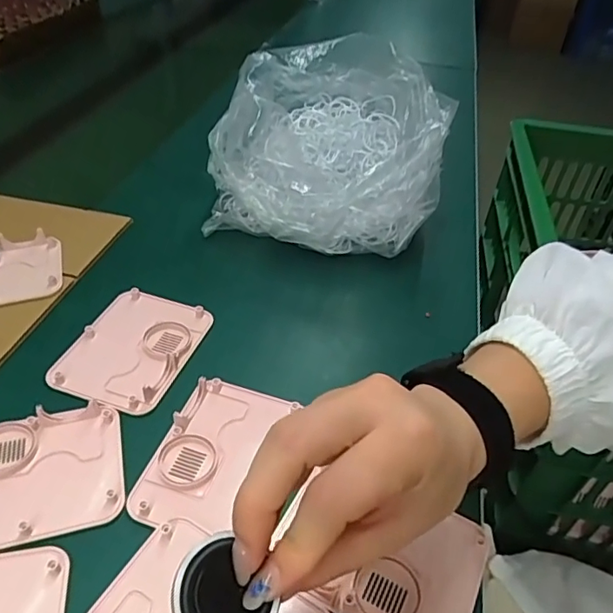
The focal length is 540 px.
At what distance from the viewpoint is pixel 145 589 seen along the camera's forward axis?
1.031ft

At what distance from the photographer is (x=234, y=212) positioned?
0.59 metres

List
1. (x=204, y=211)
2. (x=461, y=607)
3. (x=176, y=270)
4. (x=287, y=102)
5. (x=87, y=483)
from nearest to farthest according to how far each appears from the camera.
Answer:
(x=461, y=607) → (x=87, y=483) → (x=176, y=270) → (x=204, y=211) → (x=287, y=102)

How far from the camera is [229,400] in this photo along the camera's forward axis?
1.396 ft

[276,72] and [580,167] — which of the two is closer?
[276,72]

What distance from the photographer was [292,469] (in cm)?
18.8

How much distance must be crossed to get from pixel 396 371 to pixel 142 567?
300mm

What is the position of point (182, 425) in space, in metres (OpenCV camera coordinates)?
(-0.092, 0.088, 0.393)

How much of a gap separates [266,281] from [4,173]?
896 millimetres

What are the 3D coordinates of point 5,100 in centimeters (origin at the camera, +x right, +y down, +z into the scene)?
(-57.7, -39.5, 102.7)

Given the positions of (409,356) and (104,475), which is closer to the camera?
(104,475)

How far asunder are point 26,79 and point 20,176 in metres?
0.23

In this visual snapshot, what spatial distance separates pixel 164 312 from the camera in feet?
1.64

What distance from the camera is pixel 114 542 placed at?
33.7cm

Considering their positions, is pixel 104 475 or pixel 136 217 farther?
pixel 136 217

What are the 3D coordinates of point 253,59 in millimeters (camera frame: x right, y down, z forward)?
(-59, -274, 596)

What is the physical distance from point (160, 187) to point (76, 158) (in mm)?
601

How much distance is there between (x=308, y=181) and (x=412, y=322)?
19.0cm

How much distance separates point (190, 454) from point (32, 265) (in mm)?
276

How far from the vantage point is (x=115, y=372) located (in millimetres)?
439

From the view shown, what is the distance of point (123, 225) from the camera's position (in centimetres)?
59.4

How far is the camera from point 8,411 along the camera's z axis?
15.84 inches

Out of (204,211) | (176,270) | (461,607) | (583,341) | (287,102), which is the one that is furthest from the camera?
(287,102)
